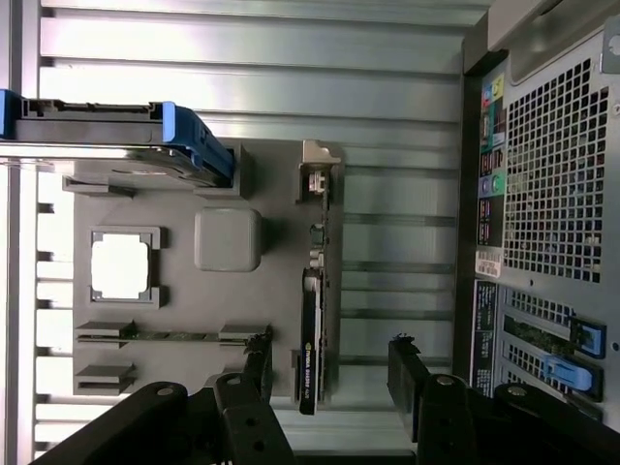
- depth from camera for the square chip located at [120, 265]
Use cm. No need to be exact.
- 29 cm
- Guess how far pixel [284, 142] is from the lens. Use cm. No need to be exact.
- 31 cm
